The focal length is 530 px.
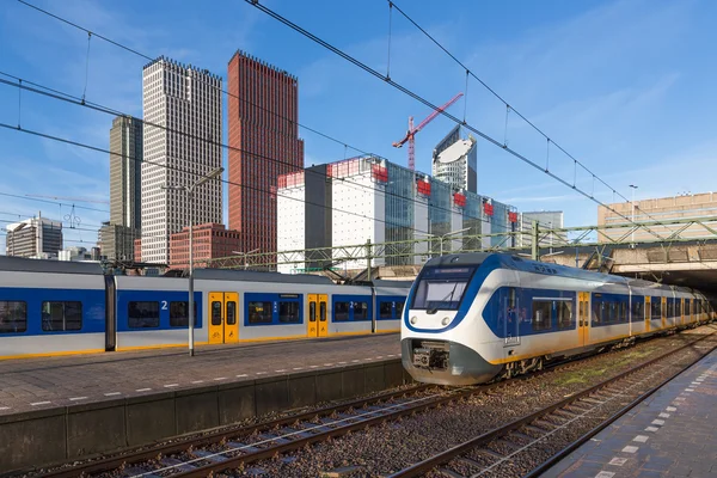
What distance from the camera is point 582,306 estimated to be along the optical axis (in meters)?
18.5

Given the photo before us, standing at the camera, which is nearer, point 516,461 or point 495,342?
point 516,461

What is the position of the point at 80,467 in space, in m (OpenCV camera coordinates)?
(-4.07, 3.36, 7.71)

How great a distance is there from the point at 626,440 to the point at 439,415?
3.76m

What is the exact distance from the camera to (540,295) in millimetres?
15492

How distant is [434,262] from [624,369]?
28.1ft

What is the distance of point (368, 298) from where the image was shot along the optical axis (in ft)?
96.2

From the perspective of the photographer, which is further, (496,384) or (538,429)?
(496,384)

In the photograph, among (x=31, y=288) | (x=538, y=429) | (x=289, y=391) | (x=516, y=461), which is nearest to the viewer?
(x=516, y=461)

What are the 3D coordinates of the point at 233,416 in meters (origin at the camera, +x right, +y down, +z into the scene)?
(-2.64, 3.75, 11.12)

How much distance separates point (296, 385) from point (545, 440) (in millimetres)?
5720

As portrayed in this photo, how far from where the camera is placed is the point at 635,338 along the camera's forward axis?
26.0 m

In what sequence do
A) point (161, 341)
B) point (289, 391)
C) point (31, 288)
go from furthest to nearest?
1. point (161, 341)
2. point (31, 288)
3. point (289, 391)

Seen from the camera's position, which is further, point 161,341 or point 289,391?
point 161,341

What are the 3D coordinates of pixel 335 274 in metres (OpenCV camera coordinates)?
(-1.51, 2.28, 34.00)

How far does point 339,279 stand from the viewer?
3244 cm

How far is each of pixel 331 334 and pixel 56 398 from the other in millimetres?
16503

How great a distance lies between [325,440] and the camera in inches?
376

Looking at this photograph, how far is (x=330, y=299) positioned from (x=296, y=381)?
13795 millimetres

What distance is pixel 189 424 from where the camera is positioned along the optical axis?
407 inches

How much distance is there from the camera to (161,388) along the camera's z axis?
11555mm

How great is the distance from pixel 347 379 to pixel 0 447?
7873 millimetres

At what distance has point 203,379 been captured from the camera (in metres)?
12.9
